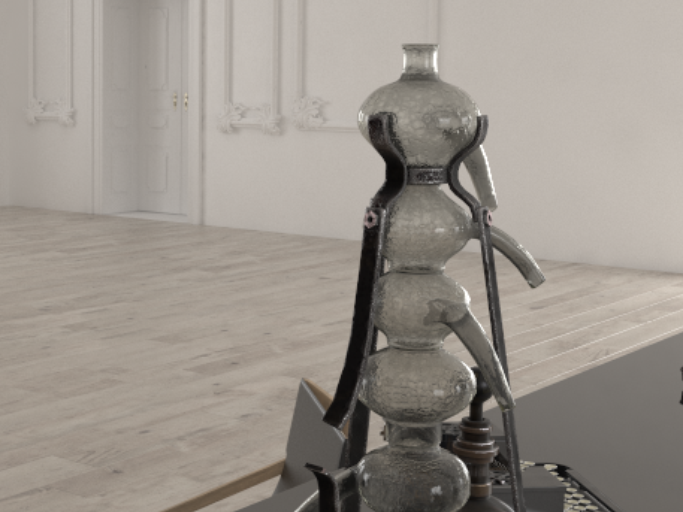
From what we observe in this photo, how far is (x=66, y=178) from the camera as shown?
46.7 feet

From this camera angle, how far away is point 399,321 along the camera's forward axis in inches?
44.8

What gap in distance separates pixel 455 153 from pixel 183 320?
706 centimetres

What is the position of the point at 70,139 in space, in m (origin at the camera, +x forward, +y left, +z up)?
(14.13, 2.94, 1.26)

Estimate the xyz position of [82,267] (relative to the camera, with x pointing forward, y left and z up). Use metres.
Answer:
(10.15, 2.00, -0.10)

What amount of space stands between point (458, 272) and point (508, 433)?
30.3ft

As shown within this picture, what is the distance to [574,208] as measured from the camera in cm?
1097

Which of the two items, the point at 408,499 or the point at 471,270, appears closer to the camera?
the point at 408,499

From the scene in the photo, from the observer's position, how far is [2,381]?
252 inches

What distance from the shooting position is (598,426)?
2454mm

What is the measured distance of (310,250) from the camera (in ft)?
37.6

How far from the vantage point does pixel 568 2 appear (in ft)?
35.4

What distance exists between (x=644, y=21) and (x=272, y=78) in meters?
3.60

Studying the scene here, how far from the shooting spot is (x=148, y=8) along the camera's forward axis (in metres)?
14.1

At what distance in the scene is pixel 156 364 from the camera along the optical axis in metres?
6.86

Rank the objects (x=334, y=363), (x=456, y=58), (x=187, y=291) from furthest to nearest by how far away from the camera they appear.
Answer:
(x=456, y=58) > (x=187, y=291) > (x=334, y=363)

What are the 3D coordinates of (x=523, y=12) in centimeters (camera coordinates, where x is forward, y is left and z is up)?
(1103, -150, 202)

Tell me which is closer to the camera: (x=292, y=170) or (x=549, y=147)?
(x=549, y=147)

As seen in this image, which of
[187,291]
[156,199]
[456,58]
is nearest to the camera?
[187,291]

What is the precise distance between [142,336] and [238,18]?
5.81m

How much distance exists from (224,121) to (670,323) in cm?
567

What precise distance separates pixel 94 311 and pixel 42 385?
6.63ft

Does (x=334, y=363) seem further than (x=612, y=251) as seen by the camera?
No
